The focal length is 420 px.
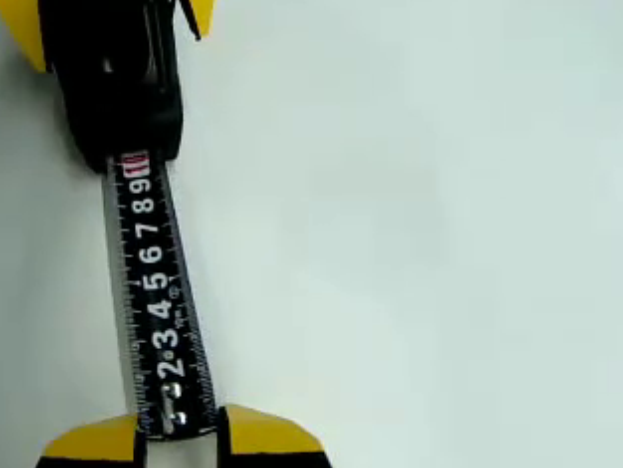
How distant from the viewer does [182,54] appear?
19.7 centimetres

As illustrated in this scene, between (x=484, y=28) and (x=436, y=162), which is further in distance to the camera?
(x=484, y=28)

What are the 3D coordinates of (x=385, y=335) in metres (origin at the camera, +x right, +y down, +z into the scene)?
(0.029, 0.038, 0.156)

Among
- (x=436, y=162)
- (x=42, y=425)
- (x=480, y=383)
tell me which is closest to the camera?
(x=42, y=425)

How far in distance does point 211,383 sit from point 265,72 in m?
0.151

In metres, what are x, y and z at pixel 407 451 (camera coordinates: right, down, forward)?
(0.040, 0.078, 0.139)

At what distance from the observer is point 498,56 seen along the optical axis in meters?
0.255

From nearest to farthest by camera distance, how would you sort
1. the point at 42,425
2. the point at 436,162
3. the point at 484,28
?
the point at 42,425 → the point at 436,162 → the point at 484,28

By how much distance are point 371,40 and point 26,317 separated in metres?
0.228

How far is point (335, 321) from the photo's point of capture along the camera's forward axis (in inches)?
6.07

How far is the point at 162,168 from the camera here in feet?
0.501

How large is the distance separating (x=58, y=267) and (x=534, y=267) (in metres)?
0.211

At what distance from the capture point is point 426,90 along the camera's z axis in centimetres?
22.0

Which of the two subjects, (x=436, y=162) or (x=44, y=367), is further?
(x=436, y=162)

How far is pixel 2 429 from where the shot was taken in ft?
0.354

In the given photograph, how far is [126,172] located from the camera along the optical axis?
0.482 feet

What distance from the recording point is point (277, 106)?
0.193 m

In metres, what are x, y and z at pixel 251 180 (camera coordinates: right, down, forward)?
(-0.024, -0.022, 0.172)

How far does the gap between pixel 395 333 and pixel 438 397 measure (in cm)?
3.2

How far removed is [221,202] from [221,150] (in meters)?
0.026

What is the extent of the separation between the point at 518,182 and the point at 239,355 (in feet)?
0.545

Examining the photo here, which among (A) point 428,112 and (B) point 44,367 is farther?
(A) point 428,112

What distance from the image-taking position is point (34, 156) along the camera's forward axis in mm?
155
